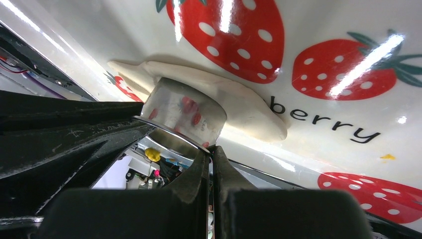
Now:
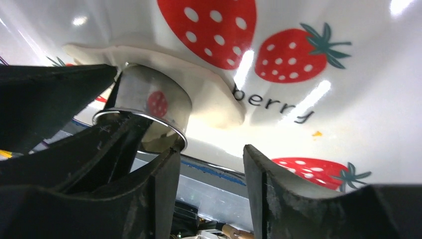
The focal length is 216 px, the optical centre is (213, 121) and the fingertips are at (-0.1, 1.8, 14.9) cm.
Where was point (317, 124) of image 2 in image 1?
[387, 146]
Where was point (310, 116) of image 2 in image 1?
[375, 137]
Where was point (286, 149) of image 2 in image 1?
[345, 166]
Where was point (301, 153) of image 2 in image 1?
[367, 173]
